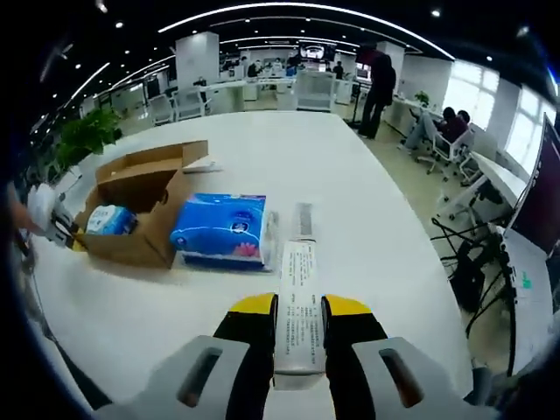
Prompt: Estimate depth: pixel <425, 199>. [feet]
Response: About 5.7 feet.

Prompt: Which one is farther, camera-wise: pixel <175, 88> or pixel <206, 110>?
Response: Pixel <175, 88>.

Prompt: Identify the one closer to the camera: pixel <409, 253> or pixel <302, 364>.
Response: Pixel <302, 364>.

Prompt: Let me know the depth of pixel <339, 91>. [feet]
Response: About 12.4 feet.

